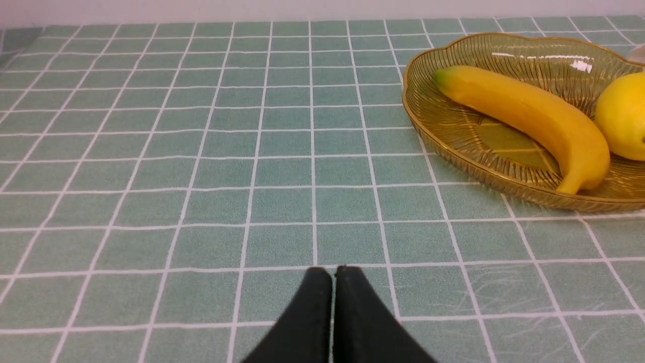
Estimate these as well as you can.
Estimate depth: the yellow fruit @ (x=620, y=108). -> The picture puts the yellow fruit @ (x=620, y=108) at a depth of 348mm.
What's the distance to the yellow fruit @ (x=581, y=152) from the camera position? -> The distance between the lens and the yellow fruit @ (x=581, y=152) is 333mm.
